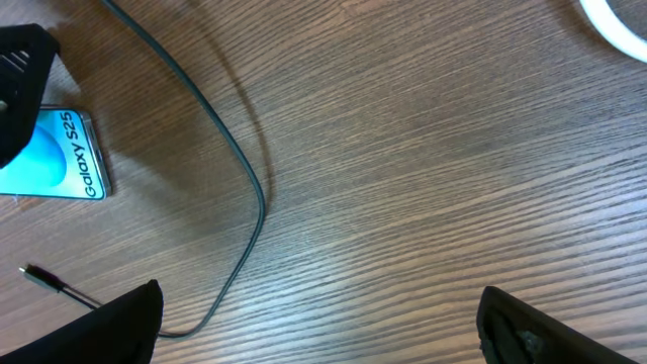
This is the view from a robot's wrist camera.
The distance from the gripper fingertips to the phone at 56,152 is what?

around 24.2 cm

